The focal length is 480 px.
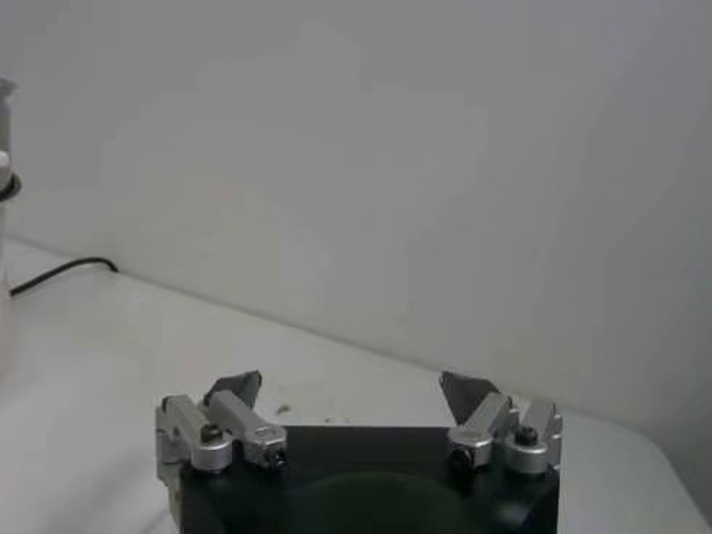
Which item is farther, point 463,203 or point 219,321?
point 219,321

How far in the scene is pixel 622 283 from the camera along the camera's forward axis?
46.1cm

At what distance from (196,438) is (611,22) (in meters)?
0.454

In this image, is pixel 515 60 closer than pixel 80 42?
Yes

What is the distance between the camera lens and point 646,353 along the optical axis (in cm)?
47.3

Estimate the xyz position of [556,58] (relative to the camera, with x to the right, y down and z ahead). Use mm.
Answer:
(174, -181, 429)

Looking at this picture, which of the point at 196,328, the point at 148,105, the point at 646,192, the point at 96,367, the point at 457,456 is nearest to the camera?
the point at 457,456

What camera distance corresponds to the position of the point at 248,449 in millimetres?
143

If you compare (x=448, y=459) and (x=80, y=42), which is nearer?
(x=448, y=459)

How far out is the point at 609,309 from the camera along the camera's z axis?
471mm

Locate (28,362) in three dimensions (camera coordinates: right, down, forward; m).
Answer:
(-0.273, 0.079, 0.382)

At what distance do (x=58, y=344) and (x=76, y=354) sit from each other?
0.082ft

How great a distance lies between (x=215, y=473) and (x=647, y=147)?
17.48 inches

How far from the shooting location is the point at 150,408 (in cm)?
35.8

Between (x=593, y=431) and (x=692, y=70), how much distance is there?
330mm

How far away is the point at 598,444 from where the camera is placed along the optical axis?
453 mm

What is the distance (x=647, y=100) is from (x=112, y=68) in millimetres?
557

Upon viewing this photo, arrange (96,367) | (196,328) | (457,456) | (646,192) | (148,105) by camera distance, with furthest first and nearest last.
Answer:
(148,105)
(196,328)
(646,192)
(96,367)
(457,456)

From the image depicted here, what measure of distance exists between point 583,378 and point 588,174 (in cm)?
20.2

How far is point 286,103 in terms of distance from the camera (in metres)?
0.507

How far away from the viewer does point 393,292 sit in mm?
521

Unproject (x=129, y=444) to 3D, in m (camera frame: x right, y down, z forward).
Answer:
(-0.155, 0.121, 0.318)

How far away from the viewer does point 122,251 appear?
1.972 ft
